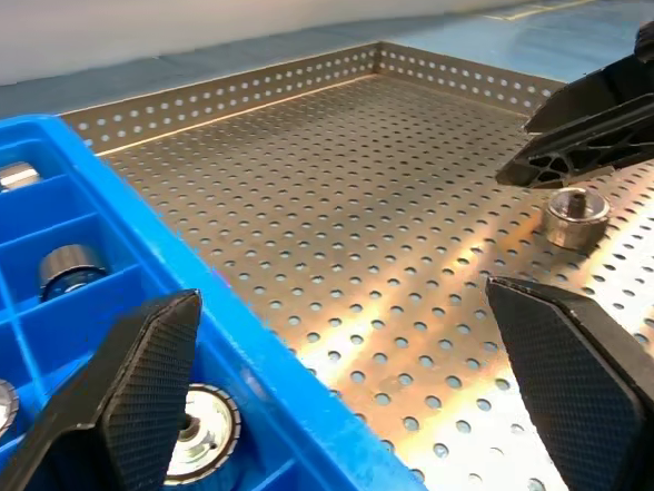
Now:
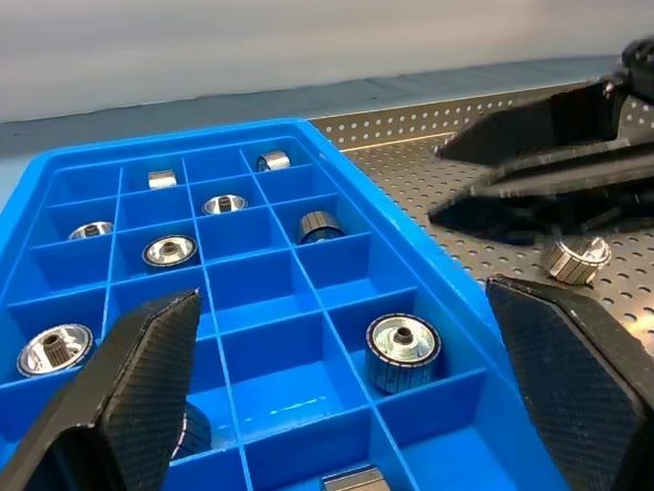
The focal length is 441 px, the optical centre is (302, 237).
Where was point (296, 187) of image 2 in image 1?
[49, 209]
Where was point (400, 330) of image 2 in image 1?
[182, 420]
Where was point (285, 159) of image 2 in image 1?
[30, 172]
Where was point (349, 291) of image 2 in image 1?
hidden
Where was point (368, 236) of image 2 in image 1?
[136, 270]
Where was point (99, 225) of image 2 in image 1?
out of view
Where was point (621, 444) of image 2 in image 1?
on the gripper
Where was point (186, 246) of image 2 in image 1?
out of view
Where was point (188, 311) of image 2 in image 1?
on the gripper
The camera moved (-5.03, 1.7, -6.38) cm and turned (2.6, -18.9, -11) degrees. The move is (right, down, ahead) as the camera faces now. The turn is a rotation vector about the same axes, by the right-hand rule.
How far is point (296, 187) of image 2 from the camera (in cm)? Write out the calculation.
Match in image 1: (49, 209)
Lens distortion: small
Corrected for the turn = (49, 209) rotated by (-2.6, 18.9, 11) degrees = (223, 202)
Shift in x = 223 - 296 = -73 px
Pixels from centre = 223 - 302 = -79 px
Depth = (focal length × move right - pixels from centre × move ahead) / shift = (441 × (-5.03) - (-79) × (-6.38)) / (-73) = (-2218.23 - 504.02) / (-73) = -2722.25 / (-73) = 37.3 cm
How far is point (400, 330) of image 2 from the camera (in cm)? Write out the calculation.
Match in image 1: (182, 420)
Lens distortion: small
Corrected for the turn = (182, 420) rotated by (-2.6, 18.9, 11) degrees = (295, 423)
Shift in x = 295 - 400 = -105 px
Pixels from centre = 295 - 302 = -7 px
Depth = (focal length × move right - pixels from centre × move ahead) / shift = (441 × (-5.03) - (-7) × (-6.38)) / (-105) = (-2218.23 - 44.66) / (-105) = -2262.89 / (-105) = 21.6 cm
